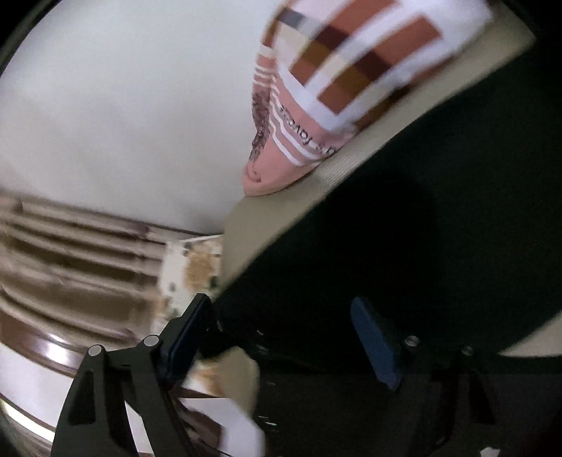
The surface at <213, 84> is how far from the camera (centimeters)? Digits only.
38.5

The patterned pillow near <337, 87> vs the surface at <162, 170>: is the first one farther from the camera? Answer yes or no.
no

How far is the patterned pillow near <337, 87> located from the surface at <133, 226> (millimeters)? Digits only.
1149

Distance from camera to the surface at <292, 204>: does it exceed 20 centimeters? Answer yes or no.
yes

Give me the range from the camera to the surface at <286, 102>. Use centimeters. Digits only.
31.7

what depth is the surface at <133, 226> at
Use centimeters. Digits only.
97.3

